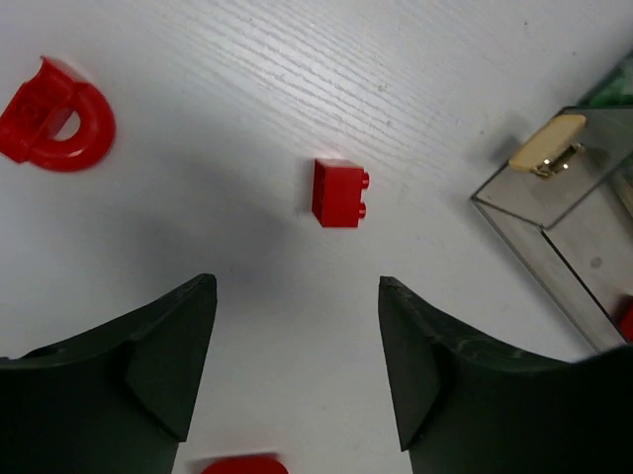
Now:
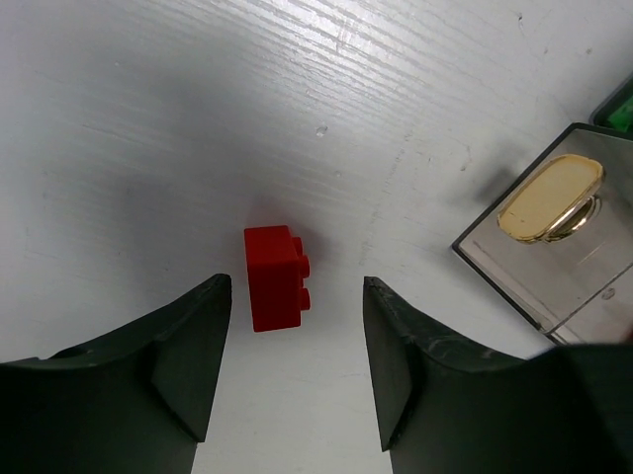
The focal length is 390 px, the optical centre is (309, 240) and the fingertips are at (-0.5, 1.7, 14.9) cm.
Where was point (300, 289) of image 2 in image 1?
[358, 200]
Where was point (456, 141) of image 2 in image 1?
[477, 110]
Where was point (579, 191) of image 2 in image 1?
[568, 135]
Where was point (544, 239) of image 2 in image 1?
[543, 170]
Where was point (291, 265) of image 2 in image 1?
[354, 181]
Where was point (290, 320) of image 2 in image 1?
[349, 224]
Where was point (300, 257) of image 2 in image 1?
[362, 174]
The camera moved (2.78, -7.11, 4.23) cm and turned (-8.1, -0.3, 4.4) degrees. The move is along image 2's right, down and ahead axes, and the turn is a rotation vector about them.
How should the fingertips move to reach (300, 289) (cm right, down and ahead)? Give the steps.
Match in image 1: (358, 200)
Lens distortion: small
With the camera's turn undone = (358, 200) rotated by (8.1, 0.3, -4.4) degrees = (356, 139)
Shift in y = 139 - 289 = -150 px
Pixels from centre = 139 - 240 = -101 px
Depth = (focal length · move down - pixels from centre · move ahead) / shift = (390 · (-7.11) - (-101) · 4.23) / (-150) = (-2772.9 - (-427.23)) / (-150) = -2345.67 / (-150) = 15.6 cm
Right of the camera = (x - centre x) · depth / focal length = (300 - 309) · 15.6 / 390 = -0.4 cm
Down from the camera = (y - centre y) · depth / focal length = (289 - 240) · 15.6 / 390 = 2.0 cm
Offset = (right, down, depth) - fingertips = (-0.4, 2.0, 15.6) - (-0.5, 1.7, 14.9) = (0.1, 0.3, 0.7) cm
If I closed now, would that point be between the fingertips? yes
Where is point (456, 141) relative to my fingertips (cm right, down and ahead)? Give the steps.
Match in image 1: (477, 110)
Lens distortion: small
With the camera's turn undone = (477, 110) rotated by (8.1, 0.3, -4.4) degrees = (477, 31)
Shift in y = 31 - 141 = -110 px
Pixels from centre = 31 - 240 = -209 px
Depth = (focal length · move down - pixels from centre · move ahead) / shift = (390 · (-7.11) - (-209) · 4.23) / (-110) = (-2772.9 - (-884.07)) / (-110) = -1888.83 / (-110) = 17.2 cm
Right of the camera = (x - centre x) · depth / focal length = (456 - 309) · 17.2 / 390 = 6.5 cm
Down from the camera = (y - centre y) · depth / focal length = (141 - 240) · 17.2 / 390 = -4.4 cm
Offset = (right, down, depth) - fingertips = (6.5, -4.4, 17.2) - (-0.5, 1.7, 14.9) = (7.0, -6.1, 2.3) cm
If I closed now, would that point be between the fingertips? no
